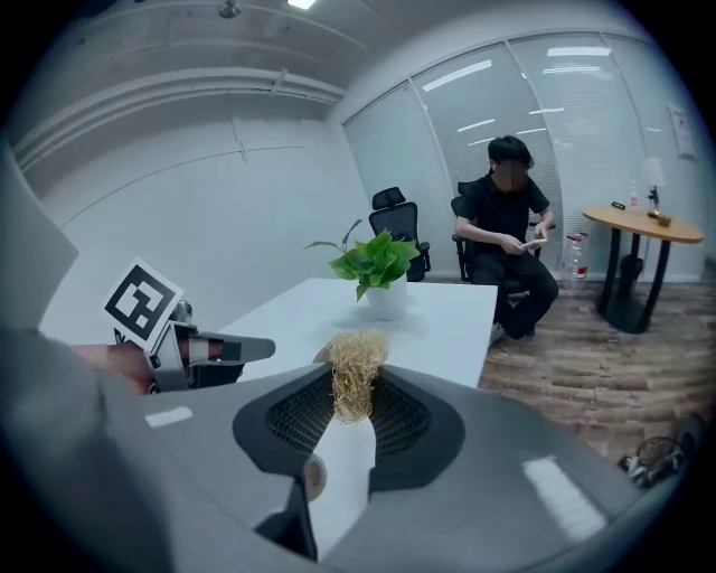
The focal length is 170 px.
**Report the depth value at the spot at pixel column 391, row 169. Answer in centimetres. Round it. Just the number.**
183

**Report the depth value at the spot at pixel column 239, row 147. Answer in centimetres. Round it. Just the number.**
130

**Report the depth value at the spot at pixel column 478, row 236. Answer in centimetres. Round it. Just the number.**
79

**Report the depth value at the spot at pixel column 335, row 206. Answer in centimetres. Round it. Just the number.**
207

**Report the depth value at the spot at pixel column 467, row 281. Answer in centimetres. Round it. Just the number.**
114

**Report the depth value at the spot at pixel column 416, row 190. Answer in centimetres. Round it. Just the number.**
175

